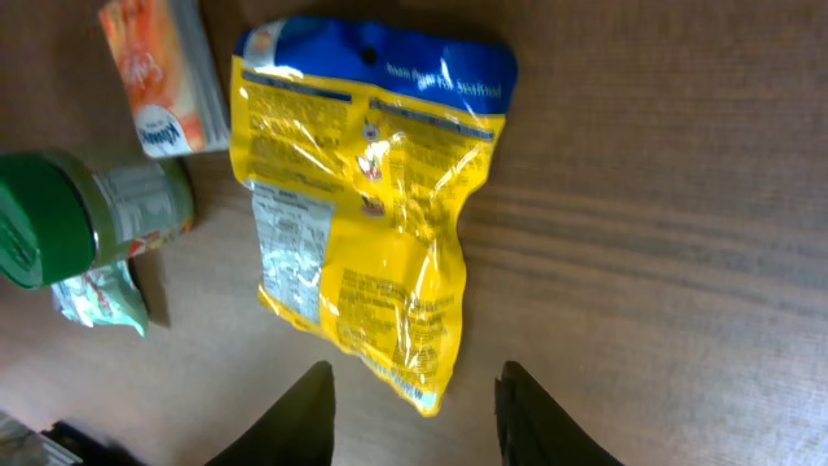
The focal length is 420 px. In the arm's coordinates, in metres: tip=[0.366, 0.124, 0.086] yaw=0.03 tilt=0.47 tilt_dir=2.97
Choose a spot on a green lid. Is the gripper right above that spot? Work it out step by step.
Green lid: pixel (47, 244)
Going straight down, the gripper lands at: (511, 248)
Offset right in the image: about -0.193 m
Offset up in the image: about -0.005 m
Image right, in the arm's axes = (cos(yaw), sin(yaw)) = (cos(0.03), sin(0.03)) = (1.000, 0.030)
Image up, in the arm's axes = (-sin(yaw), cos(yaw)) = (-0.030, 1.000)
Move = offset right * image right + offset up * image up = -0.193 * (1.000, 0.030) + (-0.005) * (-0.030, 1.000) = (-0.193, -0.011) m
New position = tip + move = (0.366, 0.124) + (-0.193, -0.011) = (0.173, 0.113) m
Distance to move = sqrt((-0.193)^2 + (-0.011)^2) = 0.193 m
Lined up (within 0.02 m)? 0.193 >= 0.02, so no
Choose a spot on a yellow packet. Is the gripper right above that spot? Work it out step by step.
Yellow packet: pixel (369, 102)
Going straight down, the gripper lands at: (511, 248)
Offset right in the image: about -0.059 m
Offset up in the image: about 0.057 m
Image right, in the arm's axes = (cos(yaw), sin(yaw)) = (cos(0.03), sin(0.03)) = (1.000, 0.030)
Image up, in the arm's axes = (-sin(yaw), cos(yaw)) = (-0.030, 1.000)
Move = offset right * image right + offset up * image up = -0.059 * (1.000, 0.030) + 0.057 * (-0.030, 1.000) = (-0.061, 0.055) m
New position = tip + move = (0.366, 0.124) + (-0.061, 0.055) = (0.305, 0.179) m
Distance to move = sqrt((-0.061)^2 + 0.055^2) = 0.082 m
Lined up (within 0.02 m)? 0.082 >= 0.02, so no
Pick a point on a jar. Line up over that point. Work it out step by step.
Jar: pixel (84, 218)
Going straight down, the gripper lands at: (511, 248)
Offset right in the image: about -0.192 m
Offset up in the image: about 0.003 m
Image right, in the arm's axes = (cos(yaw), sin(yaw)) = (cos(0.03), sin(0.03)) = (1.000, 0.030)
Image up, in the arm's axes = (-sin(yaw), cos(yaw)) = (-0.030, 1.000)
Move = offset right * image right + offset up * image up = -0.192 * (1.000, 0.030) + 0.003 * (-0.030, 1.000) = (-0.192, -0.003) m
New position = tip + move = (0.366, 0.124) + (-0.192, -0.003) = (0.174, 0.121) m
Distance to move = sqrt((-0.192)^2 + (-0.003)^2) = 0.192 m
Lined up before moving (within 0.02 m)? 0.192 >= 0.02, so no
